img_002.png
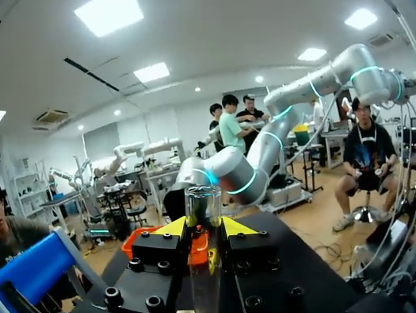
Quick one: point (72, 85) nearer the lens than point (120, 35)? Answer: No.
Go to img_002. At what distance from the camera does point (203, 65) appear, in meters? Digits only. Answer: 3.12
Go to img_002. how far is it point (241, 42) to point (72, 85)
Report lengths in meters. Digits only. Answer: 3.04
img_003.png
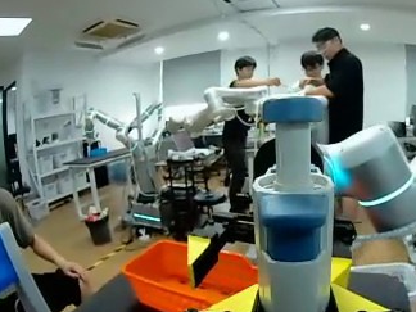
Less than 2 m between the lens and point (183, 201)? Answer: No.
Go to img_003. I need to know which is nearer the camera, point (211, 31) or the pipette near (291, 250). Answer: pipette near (291, 250)
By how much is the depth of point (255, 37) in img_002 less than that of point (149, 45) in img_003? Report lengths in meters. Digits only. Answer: 2.48
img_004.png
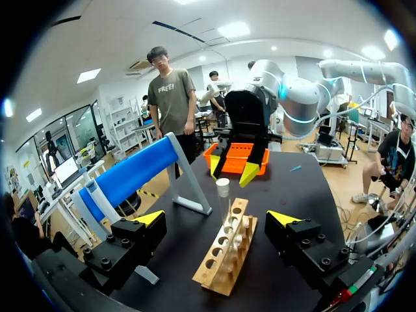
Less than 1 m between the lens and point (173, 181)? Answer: Yes.
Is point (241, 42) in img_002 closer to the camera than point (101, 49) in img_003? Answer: Yes.
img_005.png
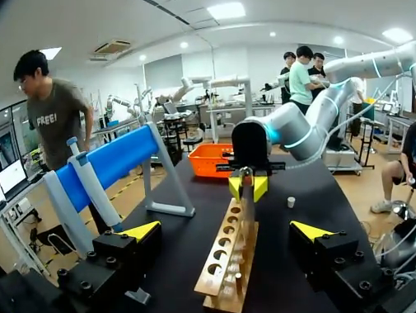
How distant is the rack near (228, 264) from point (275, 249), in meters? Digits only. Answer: 0.15
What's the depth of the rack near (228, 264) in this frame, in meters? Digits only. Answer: 0.24
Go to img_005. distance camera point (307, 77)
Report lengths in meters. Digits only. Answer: 1.78
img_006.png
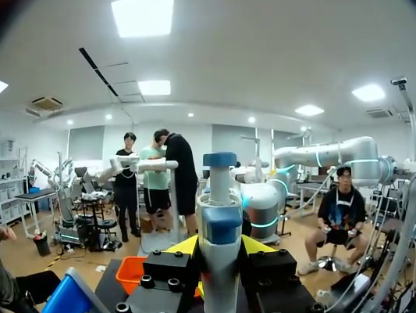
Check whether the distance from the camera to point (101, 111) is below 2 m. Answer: No.
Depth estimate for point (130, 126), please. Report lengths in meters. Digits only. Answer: 4.93
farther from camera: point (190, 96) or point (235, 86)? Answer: point (190, 96)
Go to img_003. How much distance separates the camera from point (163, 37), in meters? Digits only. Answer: 4.30
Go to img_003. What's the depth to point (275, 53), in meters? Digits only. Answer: 4.96
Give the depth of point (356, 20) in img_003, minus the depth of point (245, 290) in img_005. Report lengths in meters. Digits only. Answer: 2.94
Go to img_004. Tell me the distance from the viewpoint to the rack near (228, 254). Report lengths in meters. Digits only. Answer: 0.23
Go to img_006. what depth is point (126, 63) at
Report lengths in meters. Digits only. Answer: 1.91
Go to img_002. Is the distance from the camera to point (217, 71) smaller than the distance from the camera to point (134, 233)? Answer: No.
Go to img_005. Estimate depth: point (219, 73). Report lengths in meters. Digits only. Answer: 5.03
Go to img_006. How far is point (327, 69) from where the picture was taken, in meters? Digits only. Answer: 1.76
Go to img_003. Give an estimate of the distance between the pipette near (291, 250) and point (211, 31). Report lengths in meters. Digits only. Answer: 4.65
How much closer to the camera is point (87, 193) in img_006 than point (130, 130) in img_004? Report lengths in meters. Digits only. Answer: 2.21
